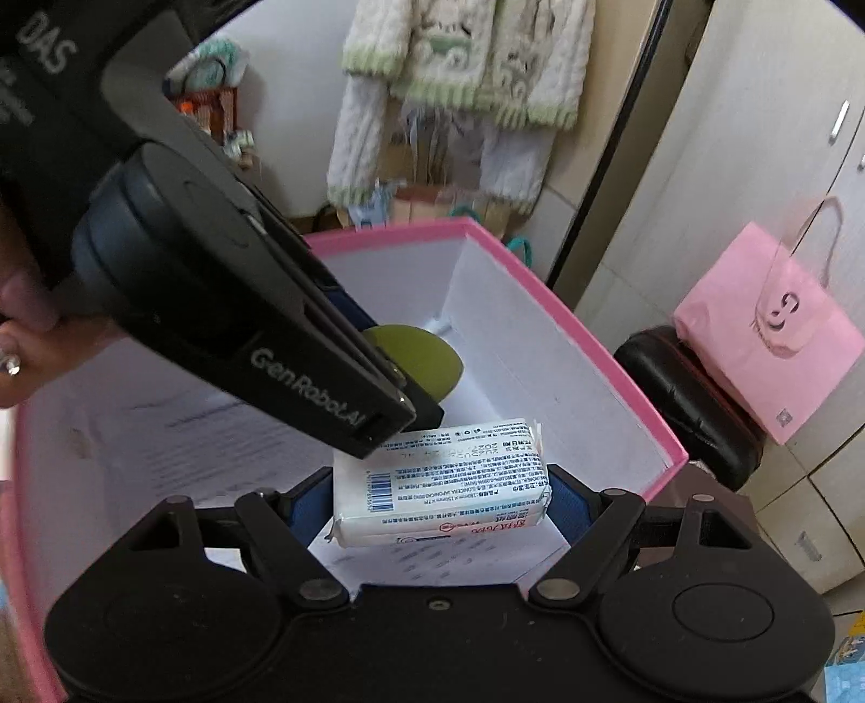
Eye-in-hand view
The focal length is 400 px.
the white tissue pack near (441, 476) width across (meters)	0.036
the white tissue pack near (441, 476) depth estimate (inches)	4.9
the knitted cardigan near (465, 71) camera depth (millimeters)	645
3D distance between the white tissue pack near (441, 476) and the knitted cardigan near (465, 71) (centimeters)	84.8
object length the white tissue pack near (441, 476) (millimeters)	69
